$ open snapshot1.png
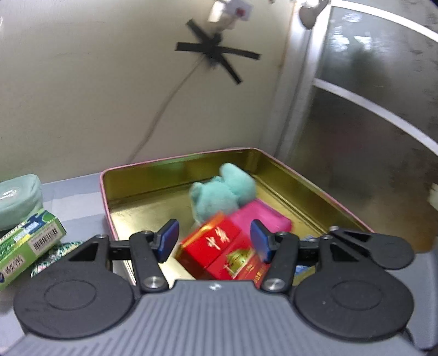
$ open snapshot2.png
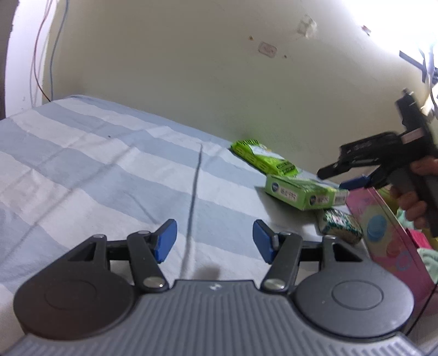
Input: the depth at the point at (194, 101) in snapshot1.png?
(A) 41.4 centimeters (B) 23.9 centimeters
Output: A
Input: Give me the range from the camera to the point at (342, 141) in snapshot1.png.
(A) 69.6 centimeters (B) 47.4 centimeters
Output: B
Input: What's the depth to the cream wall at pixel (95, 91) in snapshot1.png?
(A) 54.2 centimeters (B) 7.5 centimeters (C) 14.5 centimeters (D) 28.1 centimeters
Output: D
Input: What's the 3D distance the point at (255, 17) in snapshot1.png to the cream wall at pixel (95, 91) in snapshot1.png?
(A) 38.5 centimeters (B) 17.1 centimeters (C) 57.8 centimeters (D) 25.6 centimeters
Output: A
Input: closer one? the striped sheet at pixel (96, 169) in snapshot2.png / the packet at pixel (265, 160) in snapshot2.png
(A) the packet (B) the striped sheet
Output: B
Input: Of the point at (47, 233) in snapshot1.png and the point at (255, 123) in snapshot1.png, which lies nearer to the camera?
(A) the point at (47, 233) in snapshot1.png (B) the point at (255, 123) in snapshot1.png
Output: A
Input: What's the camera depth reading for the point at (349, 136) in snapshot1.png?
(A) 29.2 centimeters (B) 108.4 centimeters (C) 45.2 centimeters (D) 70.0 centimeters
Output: C
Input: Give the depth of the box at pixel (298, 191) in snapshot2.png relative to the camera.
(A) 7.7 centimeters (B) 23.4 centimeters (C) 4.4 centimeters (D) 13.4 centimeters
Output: B
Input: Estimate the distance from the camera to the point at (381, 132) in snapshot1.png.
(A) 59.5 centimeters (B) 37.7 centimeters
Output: B
